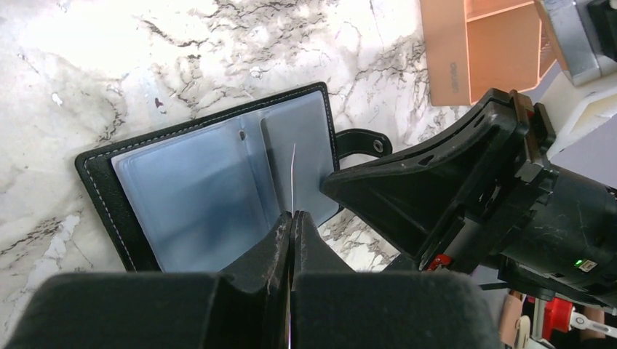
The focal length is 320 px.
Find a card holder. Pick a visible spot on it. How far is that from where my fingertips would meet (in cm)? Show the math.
Where the fingertips would meet: pixel (296, 218), depth ≈ 14.9 cm
Card holder: pixel (187, 185), depth ≈ 15.8 cm
Forward = object depth - fingertip depth = 15.8 - 14.9 = 0.9 cm
Right of the fingertips ≈ -5.5 cm
Down from the fingertips ≈ -1.5 cm
Distance = sqrt(forward^2 + right^2 + down^2) = sqrt(0.9^2 + (-5.5)^2 + (-1.5)^2) = 5.8 cm
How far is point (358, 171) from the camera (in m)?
0.206
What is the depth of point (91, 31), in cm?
13.0
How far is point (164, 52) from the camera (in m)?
0.152
